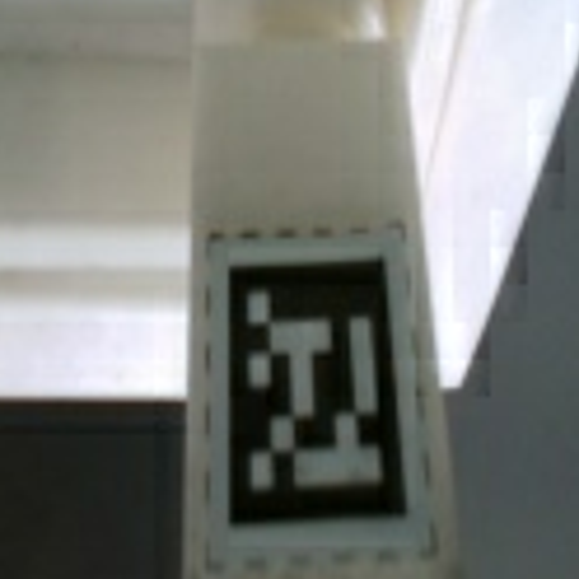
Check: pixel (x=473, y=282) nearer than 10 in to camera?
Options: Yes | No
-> Yes
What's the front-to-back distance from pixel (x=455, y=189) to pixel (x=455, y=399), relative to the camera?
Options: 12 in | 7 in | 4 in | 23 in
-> 4 in
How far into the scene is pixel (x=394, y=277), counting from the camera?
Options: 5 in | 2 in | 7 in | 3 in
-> 3 in
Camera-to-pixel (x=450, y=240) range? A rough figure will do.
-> 6 in
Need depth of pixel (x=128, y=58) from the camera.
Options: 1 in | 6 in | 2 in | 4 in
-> 6 in
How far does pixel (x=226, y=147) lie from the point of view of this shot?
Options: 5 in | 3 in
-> 3 in
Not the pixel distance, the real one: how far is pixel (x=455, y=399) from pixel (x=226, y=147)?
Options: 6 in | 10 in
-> 6 in
